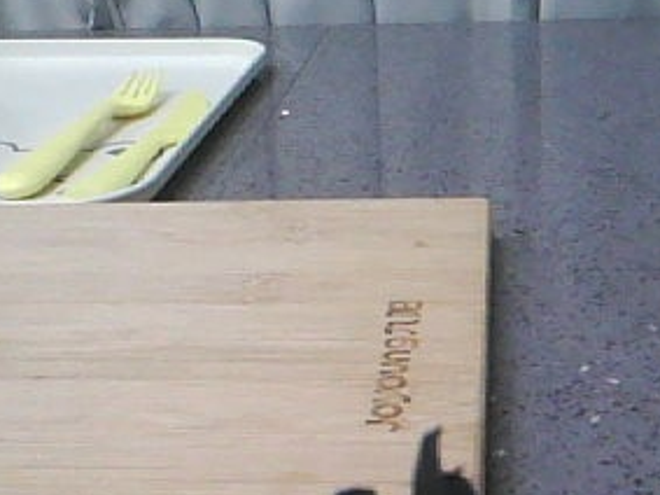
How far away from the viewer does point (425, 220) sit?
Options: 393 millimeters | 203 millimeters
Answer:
393 millimeters
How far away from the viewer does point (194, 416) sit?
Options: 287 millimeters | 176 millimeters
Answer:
287 millimeters
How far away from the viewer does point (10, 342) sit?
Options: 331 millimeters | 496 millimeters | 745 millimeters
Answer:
331 millimeters
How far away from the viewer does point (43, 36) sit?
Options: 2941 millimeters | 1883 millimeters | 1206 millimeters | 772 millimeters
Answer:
772 millimeters
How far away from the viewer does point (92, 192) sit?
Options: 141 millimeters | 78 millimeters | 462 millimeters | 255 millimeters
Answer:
462 millimeters
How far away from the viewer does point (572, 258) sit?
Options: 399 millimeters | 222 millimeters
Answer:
399 millimeters
